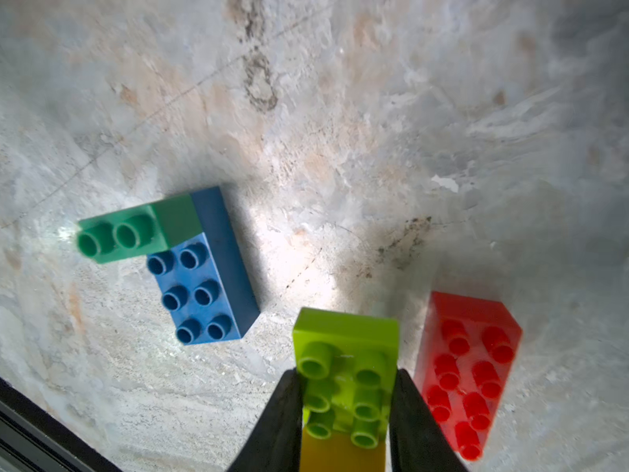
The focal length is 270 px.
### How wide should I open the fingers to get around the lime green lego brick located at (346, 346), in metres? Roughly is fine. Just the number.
0.03

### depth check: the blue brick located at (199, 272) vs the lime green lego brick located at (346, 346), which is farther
blue brick

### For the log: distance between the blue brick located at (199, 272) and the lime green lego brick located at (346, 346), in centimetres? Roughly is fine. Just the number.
7

